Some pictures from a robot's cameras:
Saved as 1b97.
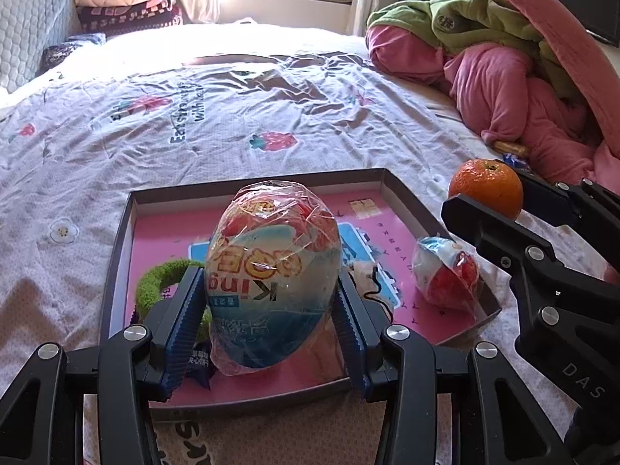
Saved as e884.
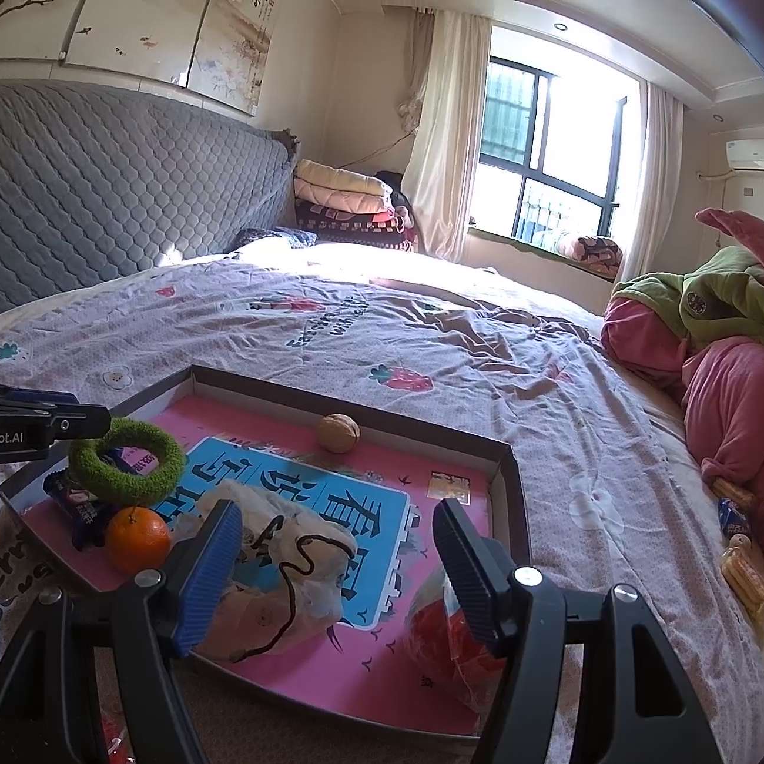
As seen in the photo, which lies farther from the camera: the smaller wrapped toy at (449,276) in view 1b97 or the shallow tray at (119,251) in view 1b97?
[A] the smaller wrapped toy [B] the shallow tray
B
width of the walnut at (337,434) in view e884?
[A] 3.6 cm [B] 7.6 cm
A
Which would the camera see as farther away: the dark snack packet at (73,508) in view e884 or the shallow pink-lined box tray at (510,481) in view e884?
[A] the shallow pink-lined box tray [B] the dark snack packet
A
